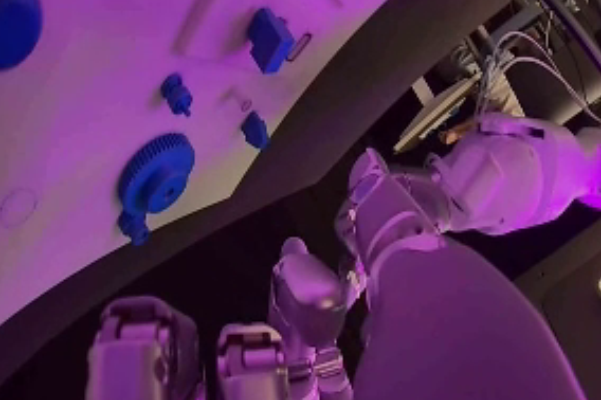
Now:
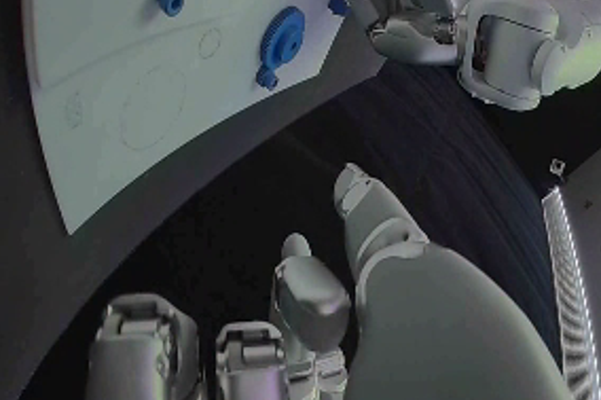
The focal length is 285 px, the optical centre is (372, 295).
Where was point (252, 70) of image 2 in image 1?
[112, 216]
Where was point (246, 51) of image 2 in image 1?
[93, 199]
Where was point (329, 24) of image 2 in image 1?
[243, 145]
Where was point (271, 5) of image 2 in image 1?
[130, 135]
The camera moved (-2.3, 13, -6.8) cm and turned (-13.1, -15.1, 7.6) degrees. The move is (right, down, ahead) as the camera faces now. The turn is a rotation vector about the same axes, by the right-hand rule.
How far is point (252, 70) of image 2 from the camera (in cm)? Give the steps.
Same point in image 1: (112, 216)
Lens distortion: too large to triangulate
Estimated depth ≈ 25.3 cm
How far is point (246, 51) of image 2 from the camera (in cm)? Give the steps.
Same point in image 1: (93, 199)
Lens distortion: too large to triangulate
Estimated depth ≈ 22.1 cm
